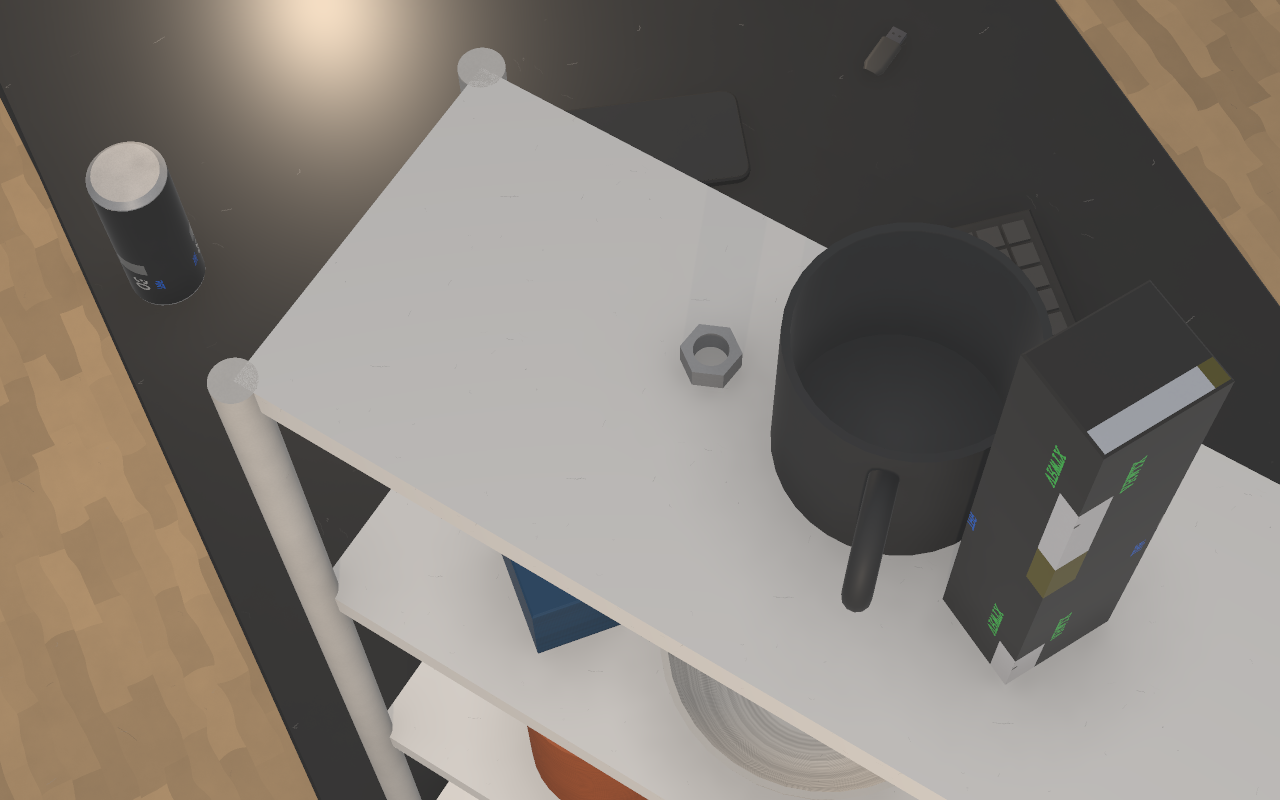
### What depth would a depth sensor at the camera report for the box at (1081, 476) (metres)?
about 0.56 metres

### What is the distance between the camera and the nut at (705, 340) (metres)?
about 0.75 metres

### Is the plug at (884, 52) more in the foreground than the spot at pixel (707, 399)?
no

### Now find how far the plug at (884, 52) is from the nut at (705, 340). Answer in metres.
about 0.86 metres

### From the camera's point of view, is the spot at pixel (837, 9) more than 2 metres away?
no

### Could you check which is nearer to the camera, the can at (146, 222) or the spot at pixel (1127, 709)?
the spot at pixel (1127, 709)

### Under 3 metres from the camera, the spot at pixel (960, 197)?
yes

